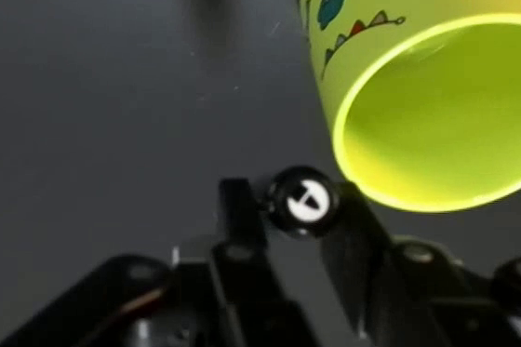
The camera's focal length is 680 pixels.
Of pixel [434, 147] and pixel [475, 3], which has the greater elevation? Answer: pixel [475, 3]
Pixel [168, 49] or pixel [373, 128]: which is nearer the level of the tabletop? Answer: pixel [168, 49]
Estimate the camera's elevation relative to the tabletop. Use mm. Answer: 280
